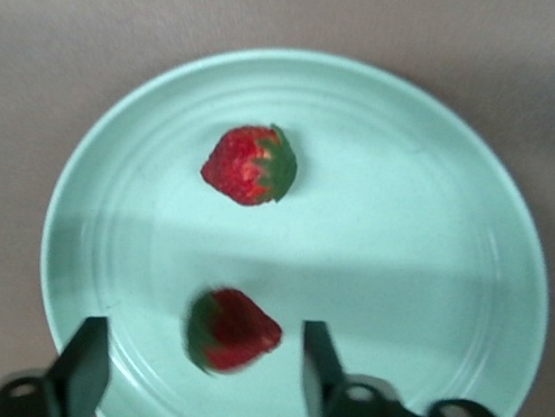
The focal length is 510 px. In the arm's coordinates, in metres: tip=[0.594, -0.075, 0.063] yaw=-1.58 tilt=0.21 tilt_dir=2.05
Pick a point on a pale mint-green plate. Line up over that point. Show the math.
Pale mint-green plate: pixel (398, 239)
Going straight down, the gripper lands at: (238, 285)
Gap right in the image: about 0.067 m
Gap up in the image: about 0.025 m
Image right, in the arm's axes = (cos(yaw), sin(yaw)) = (cos(-1.58), sin(-1.58)) = (-0.009, -1.000)
Image up, in the arm's axes = (-sin(yaw), cos(yaw)) = (1.000, -0.009)
Move = gap right * image right + gap up * image up = 0.067 * (-0.009, -1.000) + 0.025 * (1.000, -0.009) = (0.024, -0.067) m
Goal = tip + move = (0.594, -0.075) + (0.024, -0.067) = (0.618, -0.142) m
Distance to move = sqrt(0.024^2 + (-0.067)^2) = 0.071 m
Already lined up (within 0.02 m)? 0.071 >= 0.02, so no
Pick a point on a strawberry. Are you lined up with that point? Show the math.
Strawberry: pixel (251, 165)
Going straight down, the gripper lands at: (238, 285)
Gap right in the image: about 0.010 m
Gap up in the image: about 0.058 m
Image right, in the arm's axes = (cos(yaw), sin(yaw)) = (cos(-1.58), sin(-1.58)) = (-0.009, -1.000)
Image up, in the arm's axes = (-sin(yaw), cos(yaw)) = (1.000, -0.009)
Move = gap right * image right + gap up * image up = 0.010 * (-0.009, -1.000) + 0.058 * (1.000, -0.009) = (0.058, -0.011) m
Goal = tip + move = (0.594, -0.075) + (0.058, -0.011) = (0.652, -0.086) m
Distance to move = sqrt(0.058^2 + (-0.011)^2) = 0.059 m
Lined up (within 0.02 m)? 0.059 >= 0.02, so no
